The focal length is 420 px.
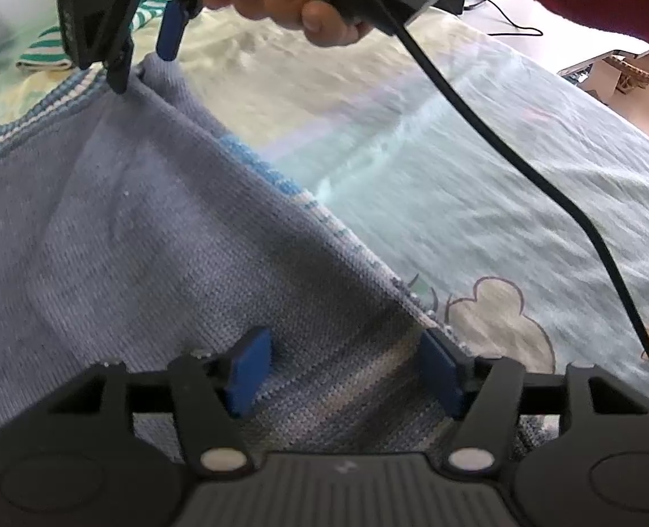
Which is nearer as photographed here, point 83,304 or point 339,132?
point 83,304

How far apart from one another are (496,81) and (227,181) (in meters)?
0.240

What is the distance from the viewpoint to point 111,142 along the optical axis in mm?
237

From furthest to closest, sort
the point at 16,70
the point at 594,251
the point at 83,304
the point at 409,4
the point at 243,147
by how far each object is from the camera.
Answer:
the point at 16,70 → the point at 243,147 → the point at 594,251 → the point at 83,304 → the point at 409,4

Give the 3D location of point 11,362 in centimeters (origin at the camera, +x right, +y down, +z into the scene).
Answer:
(-15.7, 5.2, 16.5)

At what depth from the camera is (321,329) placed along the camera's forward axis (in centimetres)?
16.7

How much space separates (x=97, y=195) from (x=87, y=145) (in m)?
0.055

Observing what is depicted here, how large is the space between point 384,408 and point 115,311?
123mm

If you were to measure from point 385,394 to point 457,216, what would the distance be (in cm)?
11.5

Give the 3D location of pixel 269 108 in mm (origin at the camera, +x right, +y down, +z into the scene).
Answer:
(-40, -110, 285)

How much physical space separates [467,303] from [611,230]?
115 millimetres

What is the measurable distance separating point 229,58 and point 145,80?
86 mm

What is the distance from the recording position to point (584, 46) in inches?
25.59

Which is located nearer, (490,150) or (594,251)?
(594,251)

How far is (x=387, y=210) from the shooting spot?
22.7 centimetres

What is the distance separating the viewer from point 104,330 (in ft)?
0.557

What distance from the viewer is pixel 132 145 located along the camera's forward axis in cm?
23.3

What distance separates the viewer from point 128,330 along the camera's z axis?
168 millimetres

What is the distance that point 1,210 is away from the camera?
0.229 metres

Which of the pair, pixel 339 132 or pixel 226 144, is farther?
pixel 339 132

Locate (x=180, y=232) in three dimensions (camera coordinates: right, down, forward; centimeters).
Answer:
(-6.8, -1.4, 19.2)

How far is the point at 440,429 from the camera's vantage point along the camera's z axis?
146mm

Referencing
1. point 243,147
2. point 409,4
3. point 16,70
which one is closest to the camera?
point 409,4
